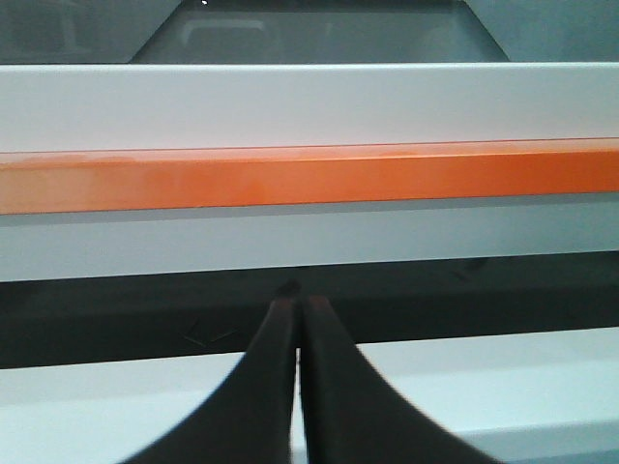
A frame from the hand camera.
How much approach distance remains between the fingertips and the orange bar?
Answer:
0.092 metres in the pointing direction.
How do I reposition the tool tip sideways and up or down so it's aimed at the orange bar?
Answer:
0.065 metres to the left and 0.010 metres up, then it's aligned.
